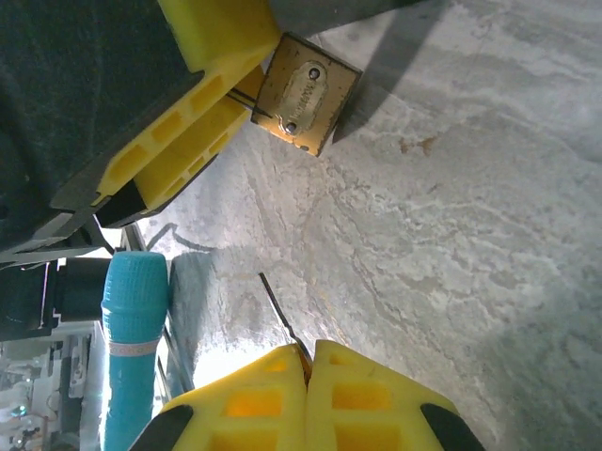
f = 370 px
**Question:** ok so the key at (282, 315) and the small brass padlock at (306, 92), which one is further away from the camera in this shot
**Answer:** the key

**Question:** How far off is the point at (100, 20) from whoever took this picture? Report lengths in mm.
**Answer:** 66 mm

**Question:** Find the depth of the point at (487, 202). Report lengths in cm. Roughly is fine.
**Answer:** 8 cm

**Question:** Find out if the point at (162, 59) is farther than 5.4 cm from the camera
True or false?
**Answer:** true

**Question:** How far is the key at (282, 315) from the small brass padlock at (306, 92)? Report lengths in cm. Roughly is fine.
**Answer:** 8 cm

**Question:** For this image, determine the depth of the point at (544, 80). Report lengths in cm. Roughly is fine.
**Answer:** 7 cm

